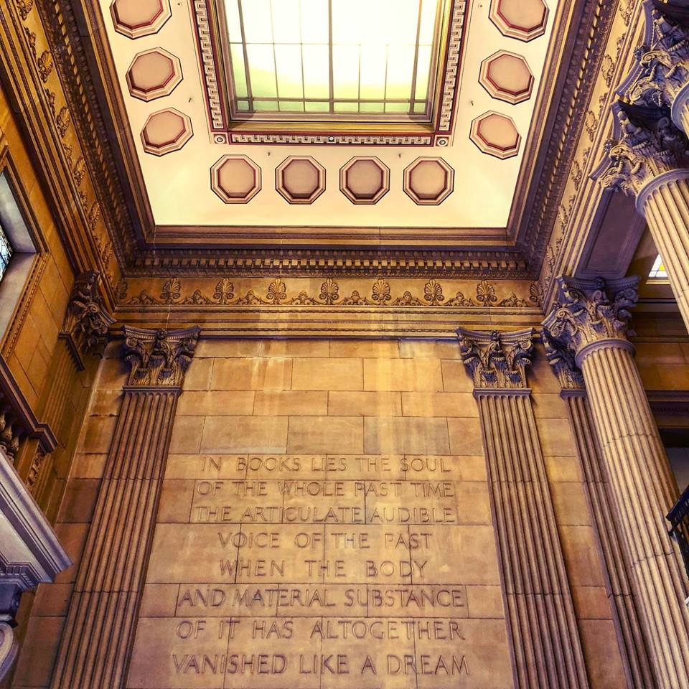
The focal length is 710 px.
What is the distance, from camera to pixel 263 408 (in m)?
9.97

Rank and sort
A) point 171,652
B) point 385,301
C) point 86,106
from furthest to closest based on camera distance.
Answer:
point 385,301 → point 86,106 → point 171,652

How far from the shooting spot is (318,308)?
36.3 feet

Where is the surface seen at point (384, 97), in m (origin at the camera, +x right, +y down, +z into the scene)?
(0.65, -4.02, 11.50)

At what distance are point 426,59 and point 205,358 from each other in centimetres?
572

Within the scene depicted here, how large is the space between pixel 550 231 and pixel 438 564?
17.2 ft

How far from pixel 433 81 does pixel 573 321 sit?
174 inches

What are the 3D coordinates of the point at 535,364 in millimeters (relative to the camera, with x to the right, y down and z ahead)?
(2841, 304, 10484)

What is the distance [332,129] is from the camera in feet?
37.7

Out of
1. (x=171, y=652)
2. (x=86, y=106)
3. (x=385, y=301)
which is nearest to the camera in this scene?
(x=171, y=652)

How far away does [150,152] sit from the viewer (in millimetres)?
11375

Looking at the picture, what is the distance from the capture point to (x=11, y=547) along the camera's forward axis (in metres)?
6.33

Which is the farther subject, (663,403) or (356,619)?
(663,403)

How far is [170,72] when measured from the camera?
426 inches

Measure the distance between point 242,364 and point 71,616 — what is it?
159 inches

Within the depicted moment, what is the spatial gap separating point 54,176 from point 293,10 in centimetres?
432

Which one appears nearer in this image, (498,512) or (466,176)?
(498,512)

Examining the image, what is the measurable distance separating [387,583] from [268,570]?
4.75ft

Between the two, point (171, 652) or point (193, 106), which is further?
point (193, 106)

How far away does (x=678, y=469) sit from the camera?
10.4 metres

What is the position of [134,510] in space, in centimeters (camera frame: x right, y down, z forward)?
(-266, 210, 893)

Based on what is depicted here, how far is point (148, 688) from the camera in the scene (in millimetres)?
7637

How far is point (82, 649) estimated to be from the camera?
786 centimetres
